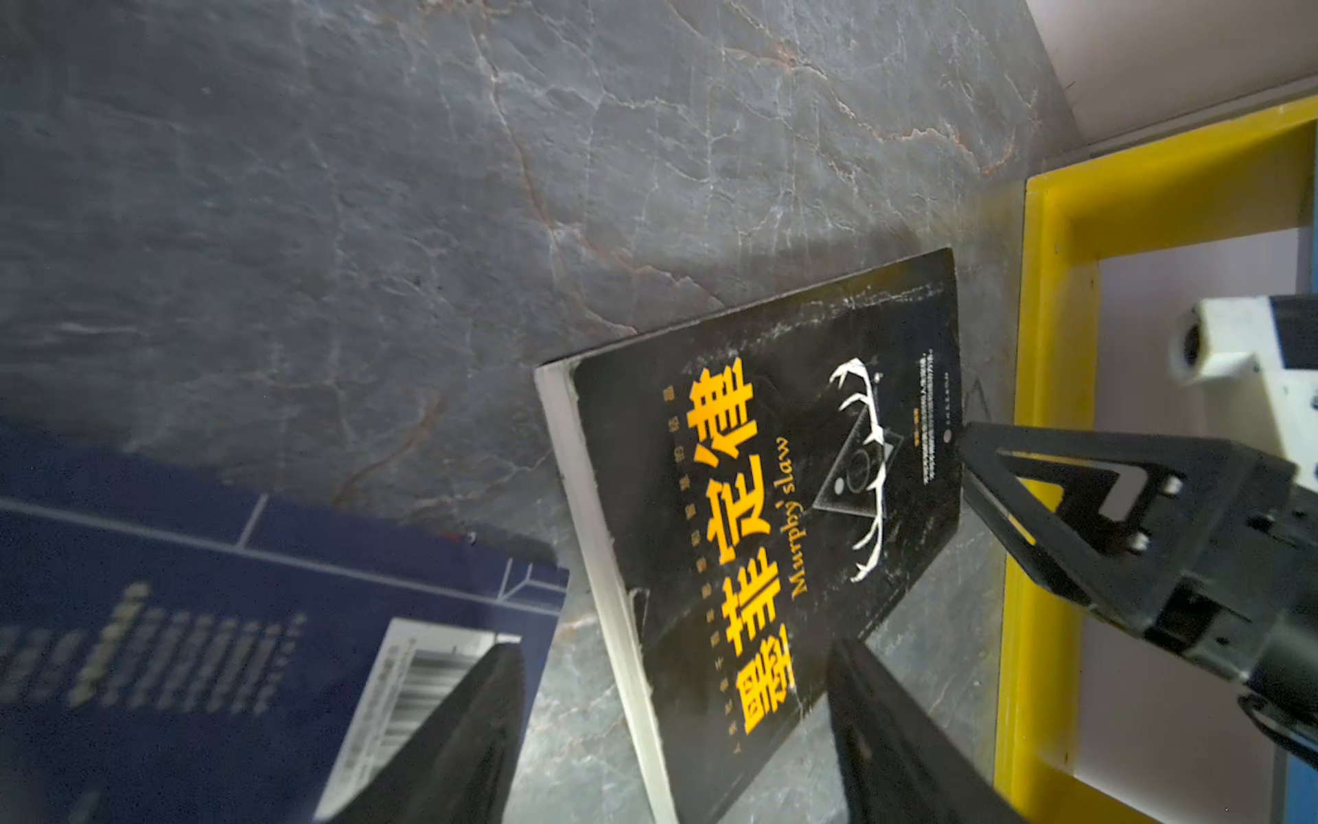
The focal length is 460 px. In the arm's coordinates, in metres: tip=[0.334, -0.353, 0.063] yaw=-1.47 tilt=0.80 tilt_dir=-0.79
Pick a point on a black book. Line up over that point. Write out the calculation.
Black book: pixel (752, 433)
Spot straight below the gripper: (558, 601)
Error right in the image: about 0.057 m
Error up in the image: about 0.043 m
Image right, in the arm's axes = (cos(yaw), sin(yaw)) = (cos(-1.47), sin(-1.47)) = (0.101, -0.995)
Image up, in the arm's axes = (-sin(yaw), cos(yaw)) = (0.995, 0.101)
Move = error right * image right + error up * image up = 0.057 * (0.101, -0.995) + 0.043 * (0.995, 0.101) = (0.049, -0.052) m
Goal = tip + move = (0.334, -0.353) + (0.049, -0.052) = (0.383, -0.405) m
Distance to move = sqrt(0.049^2 + (-0.052)^2) = 0.071 m
Already lined up (within 0.02 m)? 0.071 >= 0.02, so no
